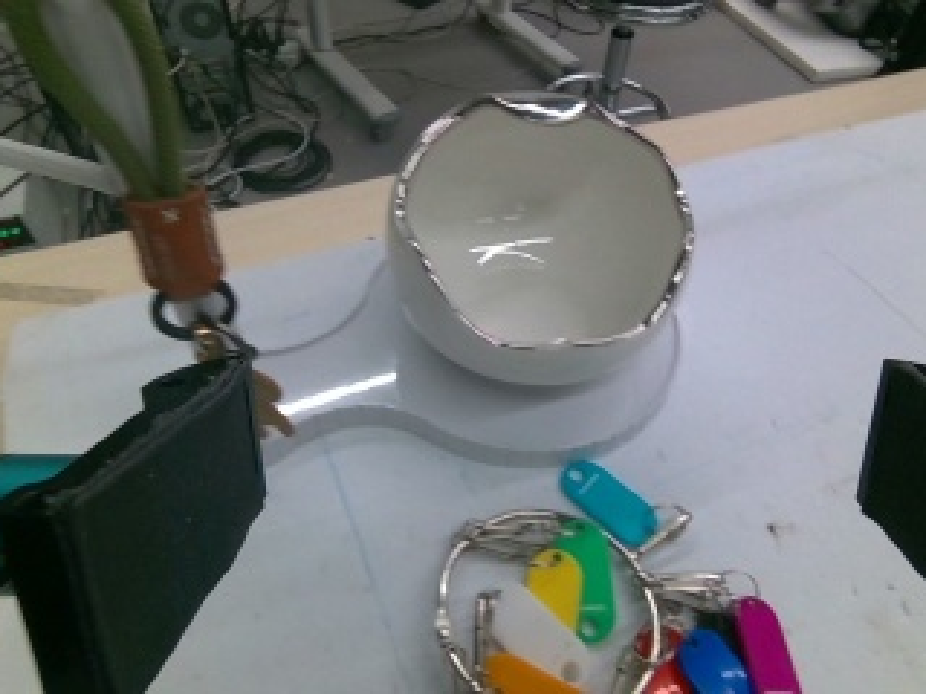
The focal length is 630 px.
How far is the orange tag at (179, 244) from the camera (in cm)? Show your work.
Physical span ≈ 2.1 cm
Edges: (141, 253), (214, 237)
Span in pixels = √((214 − 141)² + (253 − 237)²) = 75 px
Distance from the camera = focal length × physical span / span in pixels = 630 × 2.1 / 75 = 17.6 cm
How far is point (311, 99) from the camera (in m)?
1.642
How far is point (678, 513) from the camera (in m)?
0.276
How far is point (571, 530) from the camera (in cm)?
26.6
